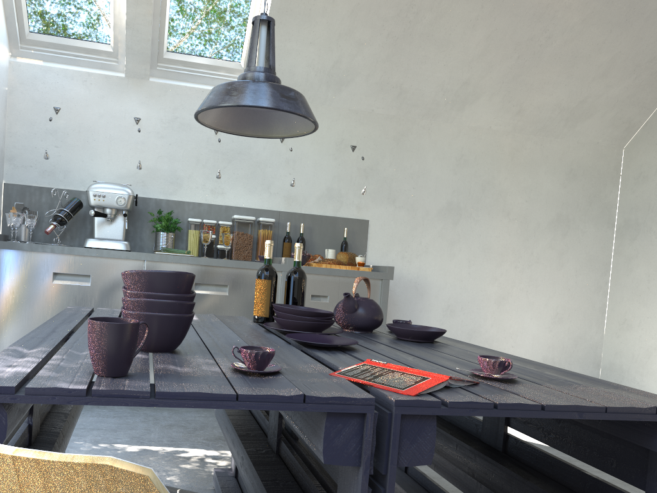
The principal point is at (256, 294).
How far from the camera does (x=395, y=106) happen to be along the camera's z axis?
4602 mm

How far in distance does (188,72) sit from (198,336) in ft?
10.4

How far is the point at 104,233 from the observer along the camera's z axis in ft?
13.3

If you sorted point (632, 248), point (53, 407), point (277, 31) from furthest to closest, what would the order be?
1. point (632, 248)
2. point (277, 31)
3. point (53, 407)

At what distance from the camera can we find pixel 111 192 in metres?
3.89

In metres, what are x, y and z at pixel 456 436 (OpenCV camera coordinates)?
(0.74, 0.53, 2.11)

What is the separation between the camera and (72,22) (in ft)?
13.3

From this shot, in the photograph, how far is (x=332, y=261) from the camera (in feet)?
13.6

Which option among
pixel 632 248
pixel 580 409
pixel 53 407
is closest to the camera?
pixel 580 409

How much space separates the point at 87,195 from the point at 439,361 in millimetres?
2937

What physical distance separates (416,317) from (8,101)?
11.9 feet

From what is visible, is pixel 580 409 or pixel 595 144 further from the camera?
pixel 595 144

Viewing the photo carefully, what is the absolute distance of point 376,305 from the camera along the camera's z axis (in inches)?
90.6

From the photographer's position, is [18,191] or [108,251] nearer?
[108,251]

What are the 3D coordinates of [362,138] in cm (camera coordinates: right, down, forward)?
(87, -128, 463)

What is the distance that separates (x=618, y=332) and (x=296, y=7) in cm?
394

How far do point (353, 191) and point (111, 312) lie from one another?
9.43 ft

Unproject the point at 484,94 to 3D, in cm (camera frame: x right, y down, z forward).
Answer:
(186, -163, 457)

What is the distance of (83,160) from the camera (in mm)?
4210

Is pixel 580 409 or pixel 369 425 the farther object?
pixel 580 409

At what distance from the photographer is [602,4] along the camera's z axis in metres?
4.07

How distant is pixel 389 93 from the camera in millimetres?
4505

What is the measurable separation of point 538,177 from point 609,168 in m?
0.74
